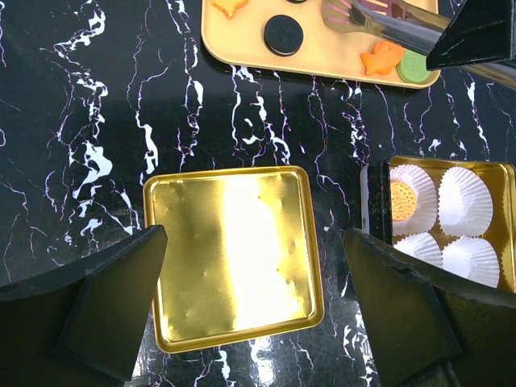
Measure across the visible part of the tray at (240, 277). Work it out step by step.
True span ≈ 17.8 cm
Opposite edges: (226, 170), (241, 340)
Apparent span = √((241 - 226)² + (340 - 170)²) = 171 px
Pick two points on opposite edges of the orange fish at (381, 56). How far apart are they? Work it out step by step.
True span ≈ 3.5 cm
Opposite edges: (375, 47), (390, 70)
Apparent span = √((390 - 375)² + (70 - 47)²) = 27 px
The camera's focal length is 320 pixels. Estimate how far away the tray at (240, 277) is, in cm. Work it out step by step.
Depth = focal length × true span / apparent span = 320 × 17.8 / 171 = 33.3 cm
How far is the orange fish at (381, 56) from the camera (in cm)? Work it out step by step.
Depth = focal length × true span / apparent span = 320 × 3.5 / 27 = 41.5 cm
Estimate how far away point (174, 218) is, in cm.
32.3
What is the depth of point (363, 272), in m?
0.126
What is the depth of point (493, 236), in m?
0.374
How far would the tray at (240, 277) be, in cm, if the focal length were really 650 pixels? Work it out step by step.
Depth = focal length × true span / apparent span = 650 × 17.8 / 171 = 67.7 cm
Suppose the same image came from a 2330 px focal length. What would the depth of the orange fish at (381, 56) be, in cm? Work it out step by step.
Depth = focal length × true span / apparent span = 2330 × 3.5 / 27 = 302.0 cm
